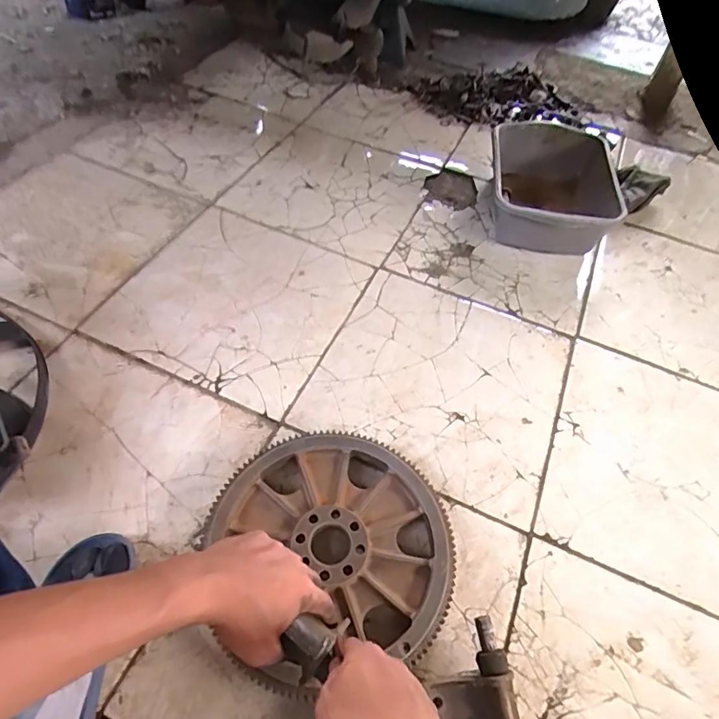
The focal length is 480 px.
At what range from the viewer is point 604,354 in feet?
2.924

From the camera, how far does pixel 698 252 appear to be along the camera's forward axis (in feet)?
3.471

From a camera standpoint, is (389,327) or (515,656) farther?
(389,327)

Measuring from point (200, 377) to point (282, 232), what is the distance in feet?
1.279

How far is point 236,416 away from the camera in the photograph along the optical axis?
0.777 metres

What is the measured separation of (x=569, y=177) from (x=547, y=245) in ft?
0.711

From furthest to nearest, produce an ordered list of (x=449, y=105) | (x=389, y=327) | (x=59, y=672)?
(x=449, y=105) > (x=389, y=327) > (x=59, y=672)

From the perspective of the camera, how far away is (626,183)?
108.1 centimetres

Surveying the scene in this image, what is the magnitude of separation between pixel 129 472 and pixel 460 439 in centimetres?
50.8

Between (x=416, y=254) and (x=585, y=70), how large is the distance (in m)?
0.991

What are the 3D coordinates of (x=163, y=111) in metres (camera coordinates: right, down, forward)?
(-0.494, -0.626, 1.217)

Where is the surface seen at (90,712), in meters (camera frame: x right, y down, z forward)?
(-0.293, 0.385, 0.526)

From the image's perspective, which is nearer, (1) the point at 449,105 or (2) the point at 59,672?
(2) the point at 59,672

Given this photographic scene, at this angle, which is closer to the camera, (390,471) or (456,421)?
(390,471)

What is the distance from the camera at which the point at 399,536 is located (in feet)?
2.203

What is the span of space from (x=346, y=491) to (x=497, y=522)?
224mm

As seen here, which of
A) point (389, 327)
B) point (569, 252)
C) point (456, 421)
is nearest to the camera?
point (456, 421)

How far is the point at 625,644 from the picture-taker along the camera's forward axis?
2.039 ft

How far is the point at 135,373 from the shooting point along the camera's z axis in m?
0.801

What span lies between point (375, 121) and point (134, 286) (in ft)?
2.566

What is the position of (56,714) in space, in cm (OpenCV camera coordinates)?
(-28.7, 33.6, 45.8)

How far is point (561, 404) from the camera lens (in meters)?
0.820

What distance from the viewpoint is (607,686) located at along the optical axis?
59.1cm
